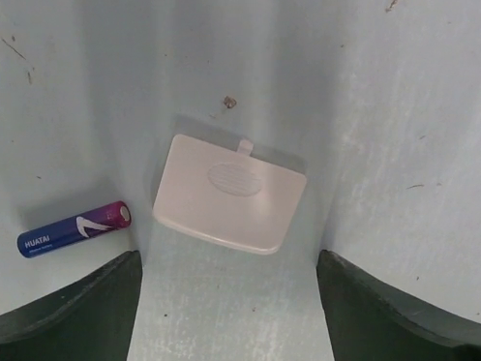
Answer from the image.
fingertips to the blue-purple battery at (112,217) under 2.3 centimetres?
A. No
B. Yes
A
